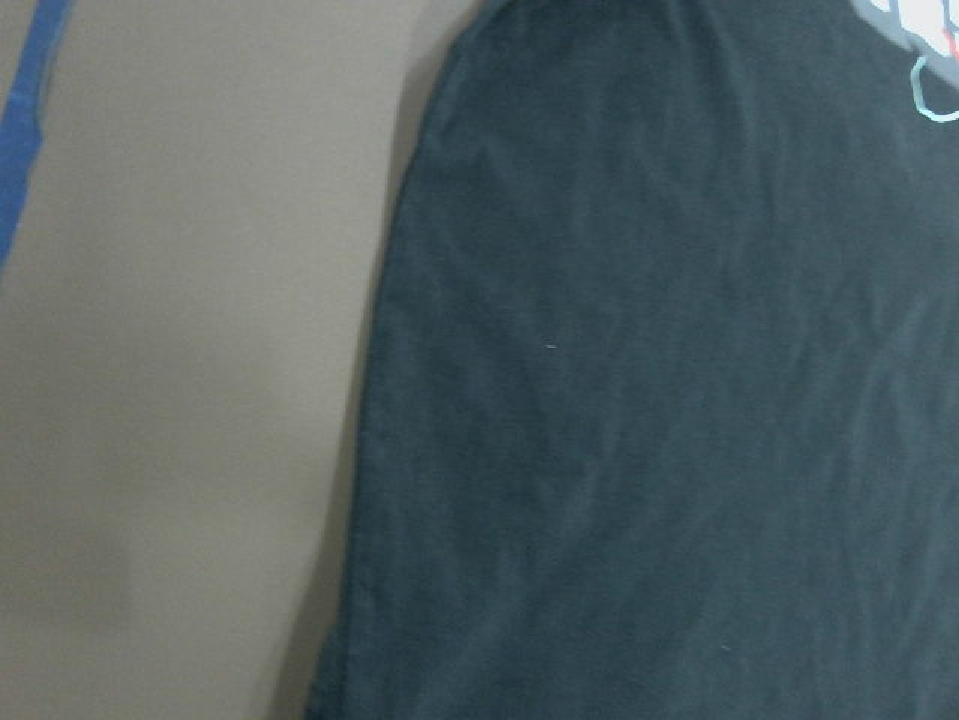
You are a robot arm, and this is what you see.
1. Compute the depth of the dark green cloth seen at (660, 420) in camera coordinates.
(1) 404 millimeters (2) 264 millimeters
(2) 264 millimeters
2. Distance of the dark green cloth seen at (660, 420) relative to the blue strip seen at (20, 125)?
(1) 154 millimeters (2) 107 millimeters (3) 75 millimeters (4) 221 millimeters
(4) 221 millimeters
